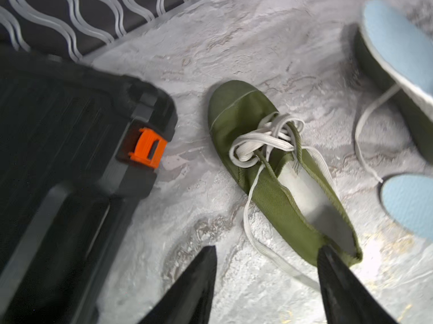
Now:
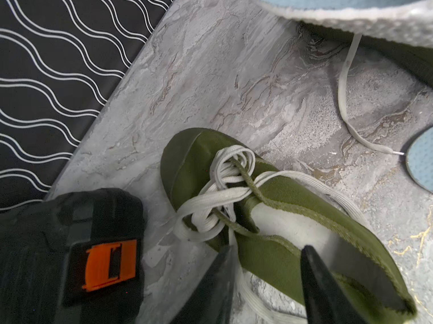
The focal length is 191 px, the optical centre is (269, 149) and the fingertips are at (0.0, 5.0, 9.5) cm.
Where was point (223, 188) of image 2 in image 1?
[276, 137]
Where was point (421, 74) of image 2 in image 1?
[417, 137]
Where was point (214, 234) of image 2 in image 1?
[247, 165]
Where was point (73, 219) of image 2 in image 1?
[140, 100]
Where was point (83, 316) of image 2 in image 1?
[126, 174]
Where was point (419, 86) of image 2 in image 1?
[411, 144]
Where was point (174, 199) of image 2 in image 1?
[214, 127]
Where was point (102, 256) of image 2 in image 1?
[149, 140]
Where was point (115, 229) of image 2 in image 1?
[162, 125]
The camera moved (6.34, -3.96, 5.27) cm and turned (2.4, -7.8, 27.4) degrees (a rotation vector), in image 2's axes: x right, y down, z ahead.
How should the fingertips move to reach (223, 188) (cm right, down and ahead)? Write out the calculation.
In image 1: (276, 137)
Lens distortion: small
Corrected for the turn = (276, 137) rotated by (-2.4, 7.8, -27.4) degrees = (297, 137)
Disparity in x = 297 - 223 = 74 px
Pixels from centre = 297 - 269 = 28 px
Depth = (focal length * move right - pixels from centre * move ahead) / disparity = (191 * 6.34 - 28 * 5.27) / 74 = (1210.94 - 147.56) / 74 = 1063.38 / 74 = 14.4 cm
Right of the camera ~ -3.4 cm
Down from the camera ~ 2.7 cm
Offset = (right, down, depth) - fingertips = (-3.4, 2.7, 14.4) - (0.0, 5.0, 9.5) = (-3.4, -2.3, 4.9) cm
Is that point where the fingertips would close? no
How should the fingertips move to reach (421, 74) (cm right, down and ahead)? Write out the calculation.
In image 1: (417, 137)
Lens distortion: small
Corrected for the turn = (417, 137) rotated by (-2.4, 7.8, -27.4) degrees = (437, 63)
Disparity in x = 437 - 421 = 16 px
Pixels from centre = 437 - 269 = 168 px
Depth = (focal length * move right - pixels from centre * move ahead) / disparity = (191 * 6.34 - 168 * 5.27) / 16 = (1210.94 - 885.36) / 16 = 325.58 / 16 = 20.3 cm
Right of the camera ~ 16.3 cm
Down from the camera ~ -7.5 cm
Offset = (right, down, depth) - fingertips = (16.3, -7.5, 20.3) - (0.0, 5.0, 9.5) = (16.3, -12.5, 10.8) cm
Is that point where the fingertips would close? no
